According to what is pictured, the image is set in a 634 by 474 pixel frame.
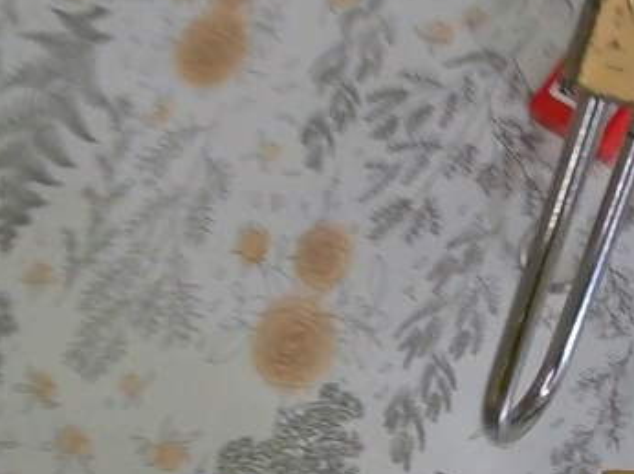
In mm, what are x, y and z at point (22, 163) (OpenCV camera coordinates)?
(-169, -42, 439)

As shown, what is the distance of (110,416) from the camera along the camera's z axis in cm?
35.9

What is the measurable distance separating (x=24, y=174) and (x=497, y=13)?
0.282 metres

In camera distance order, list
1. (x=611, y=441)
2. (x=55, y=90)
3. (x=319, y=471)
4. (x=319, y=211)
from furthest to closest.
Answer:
(x=55, y=90) → (x=319, y=211) → (x=319, y=471) → (x=611, y=441)

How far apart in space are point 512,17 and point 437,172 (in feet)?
0.268

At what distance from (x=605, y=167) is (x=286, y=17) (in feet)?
0.634

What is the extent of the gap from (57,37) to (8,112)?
0.055 metres

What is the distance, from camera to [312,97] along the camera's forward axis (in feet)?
1.182

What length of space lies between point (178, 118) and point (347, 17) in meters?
0.105

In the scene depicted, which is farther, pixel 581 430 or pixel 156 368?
pixel 156 368

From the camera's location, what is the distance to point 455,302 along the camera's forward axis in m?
0.297

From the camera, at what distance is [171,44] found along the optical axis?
41.4cm

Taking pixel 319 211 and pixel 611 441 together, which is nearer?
pixel 611 441

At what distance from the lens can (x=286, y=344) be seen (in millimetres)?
327

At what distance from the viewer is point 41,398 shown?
1.255 feet

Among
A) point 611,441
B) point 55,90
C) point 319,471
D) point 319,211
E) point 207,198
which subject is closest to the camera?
point 611,441

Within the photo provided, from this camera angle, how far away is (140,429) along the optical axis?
1.147 ft

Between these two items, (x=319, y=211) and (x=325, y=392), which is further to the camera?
(x=319, y=211)

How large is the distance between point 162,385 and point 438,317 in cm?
14.0

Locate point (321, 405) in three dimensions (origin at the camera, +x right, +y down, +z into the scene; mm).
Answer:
(3, 73, 311)

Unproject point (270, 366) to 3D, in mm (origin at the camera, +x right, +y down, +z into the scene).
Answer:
(-20, 59, 328)

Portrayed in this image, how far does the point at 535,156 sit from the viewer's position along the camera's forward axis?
298 mm

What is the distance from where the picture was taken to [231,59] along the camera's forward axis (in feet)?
1.284
